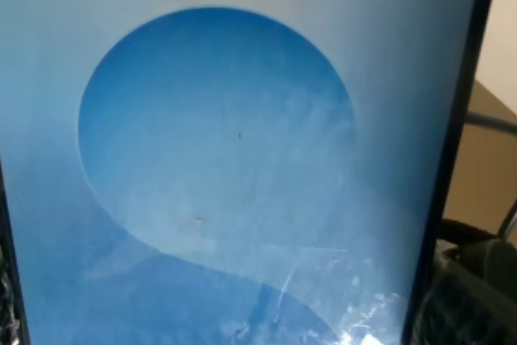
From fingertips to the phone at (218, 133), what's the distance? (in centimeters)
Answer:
My estimate: 3.3 centimeters.
